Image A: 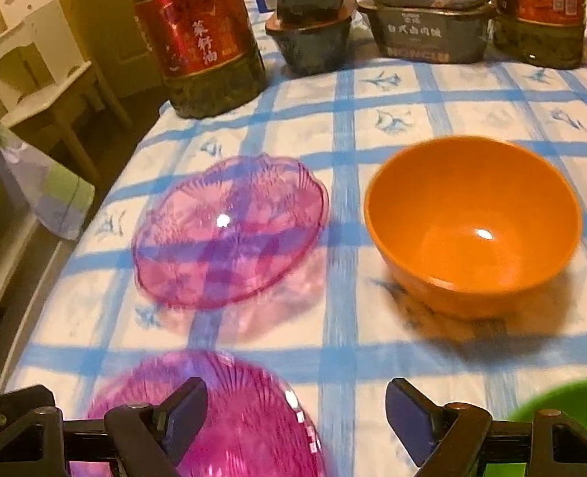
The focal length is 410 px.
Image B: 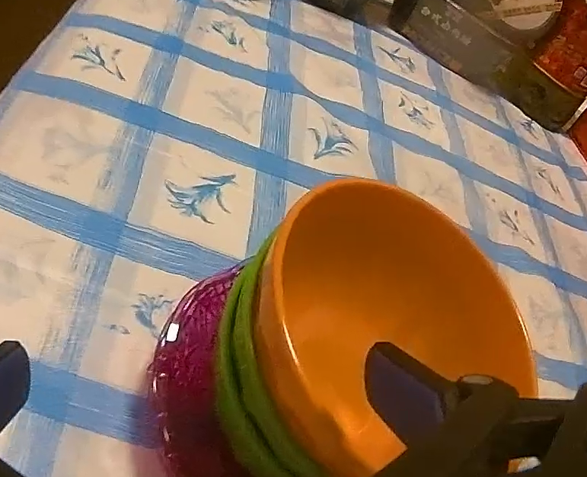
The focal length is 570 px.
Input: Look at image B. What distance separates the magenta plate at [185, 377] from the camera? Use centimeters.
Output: 27.0 centimetres
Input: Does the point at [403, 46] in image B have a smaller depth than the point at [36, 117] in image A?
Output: yes
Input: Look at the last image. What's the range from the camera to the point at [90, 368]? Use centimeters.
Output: 29.5 centimetres
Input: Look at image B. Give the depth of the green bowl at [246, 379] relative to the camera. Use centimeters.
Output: 21.6 centimetres
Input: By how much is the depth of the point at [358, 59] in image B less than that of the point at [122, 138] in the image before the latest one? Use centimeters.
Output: 108.9 centimetres
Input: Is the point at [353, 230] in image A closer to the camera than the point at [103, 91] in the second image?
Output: yes
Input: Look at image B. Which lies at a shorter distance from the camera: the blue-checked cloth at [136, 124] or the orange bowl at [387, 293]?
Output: the orange bowl
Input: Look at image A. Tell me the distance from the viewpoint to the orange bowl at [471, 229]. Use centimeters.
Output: 32.3 centimetres
